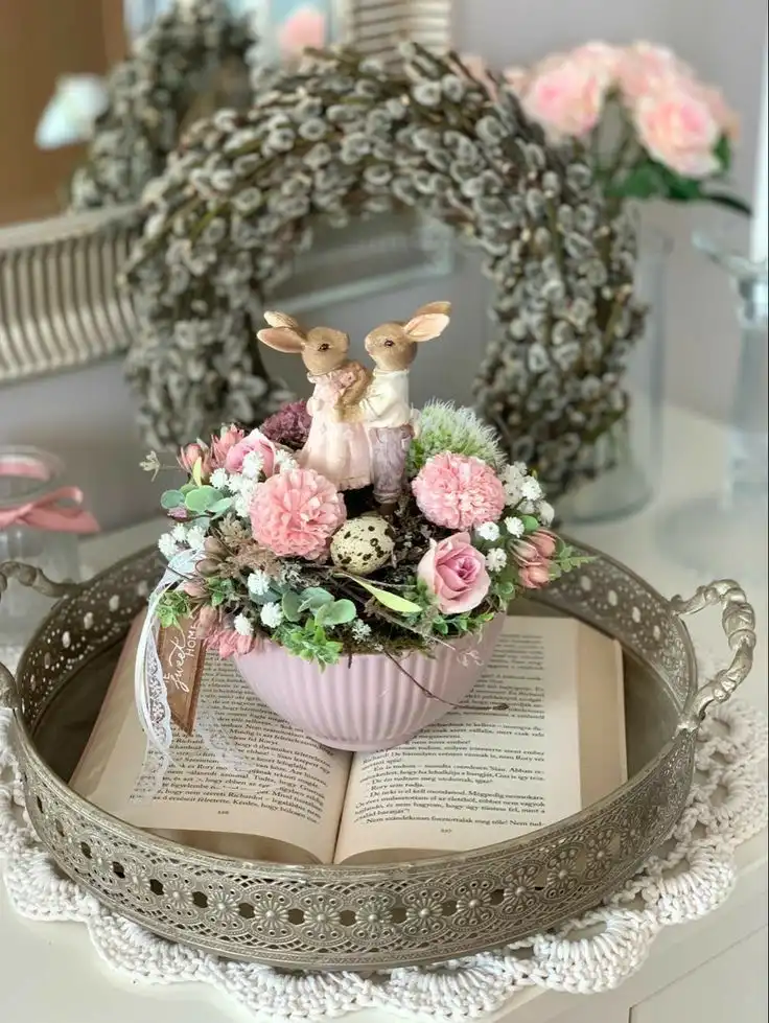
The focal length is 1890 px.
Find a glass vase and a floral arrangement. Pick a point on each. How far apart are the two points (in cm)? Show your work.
Glass vase: at (644, 408), depth ~ 135.3 cm
Floral arrangement: at (350, 547), depth ~ 87.3 cm
Difference across the image ~ 22.1 cm
Depth difference = 135.3 - 87.3 = 48.0 cm
Straight-line distance = sqrt(difference across the image**2 + depth difference**2) = sqrt(22.1**2 + 48.0**2) = 52.8 cm
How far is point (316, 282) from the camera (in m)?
1.278
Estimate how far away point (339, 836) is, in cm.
92.1
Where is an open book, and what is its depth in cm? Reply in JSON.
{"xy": [379, 787], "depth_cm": 94.3}
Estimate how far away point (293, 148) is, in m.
1.111
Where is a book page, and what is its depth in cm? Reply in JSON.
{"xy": [206, 787], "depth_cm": 94.3}
